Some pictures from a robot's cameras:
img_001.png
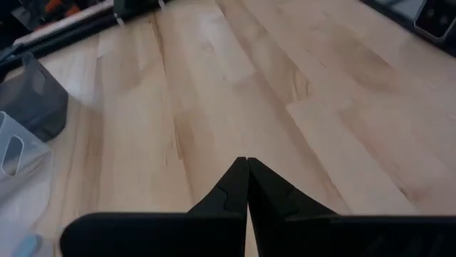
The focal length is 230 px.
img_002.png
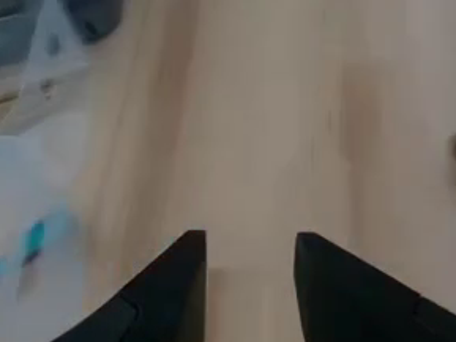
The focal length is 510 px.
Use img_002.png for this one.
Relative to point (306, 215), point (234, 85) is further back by 7 centimetres.
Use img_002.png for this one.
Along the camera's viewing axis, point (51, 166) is 37 centimetres out.
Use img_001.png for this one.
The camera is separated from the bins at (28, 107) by 32 centimetres.
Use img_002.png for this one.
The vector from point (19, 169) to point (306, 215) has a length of 22 centimetres.
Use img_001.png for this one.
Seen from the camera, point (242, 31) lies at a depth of 40 centimetres.
